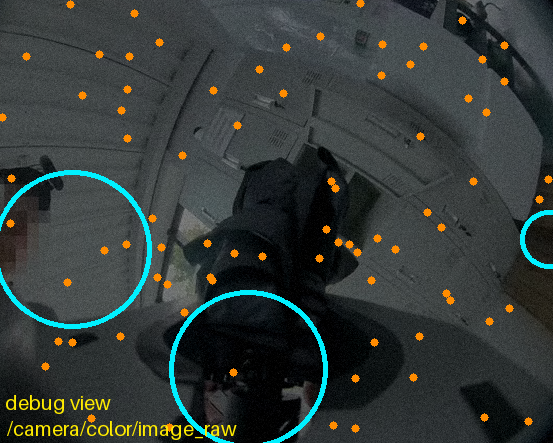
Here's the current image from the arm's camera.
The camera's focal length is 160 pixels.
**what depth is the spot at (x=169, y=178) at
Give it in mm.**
1418

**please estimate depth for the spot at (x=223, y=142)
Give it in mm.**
645

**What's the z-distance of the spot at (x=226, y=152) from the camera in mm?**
649

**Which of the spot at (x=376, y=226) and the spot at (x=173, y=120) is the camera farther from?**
spot at (x=173, y=120)

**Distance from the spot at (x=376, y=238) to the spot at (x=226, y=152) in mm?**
717

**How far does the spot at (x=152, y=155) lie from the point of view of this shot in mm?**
1220

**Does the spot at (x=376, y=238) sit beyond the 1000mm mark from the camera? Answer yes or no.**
No

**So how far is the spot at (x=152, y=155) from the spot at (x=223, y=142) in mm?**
1169

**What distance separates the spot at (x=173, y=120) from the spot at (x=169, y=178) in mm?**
588

